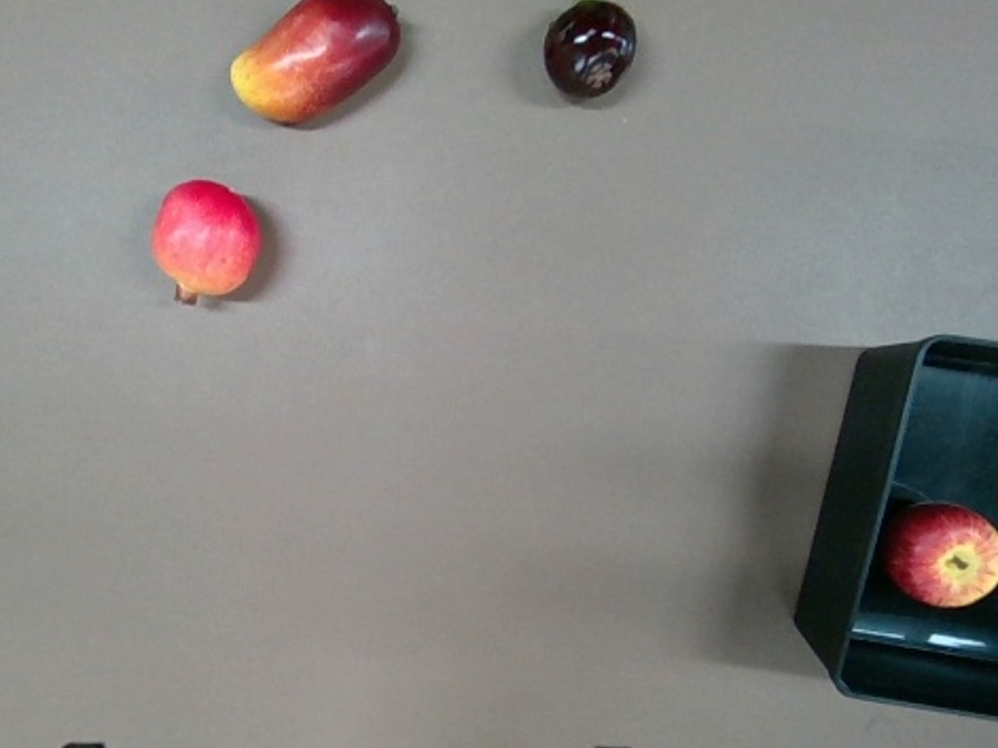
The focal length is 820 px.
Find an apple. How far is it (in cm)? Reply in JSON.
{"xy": [946, 556], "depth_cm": 55.8}
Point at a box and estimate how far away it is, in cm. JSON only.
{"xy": [854, 518], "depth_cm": 55.6}
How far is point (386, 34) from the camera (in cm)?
55.3
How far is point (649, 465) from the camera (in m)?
0.630
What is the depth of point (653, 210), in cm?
59.6
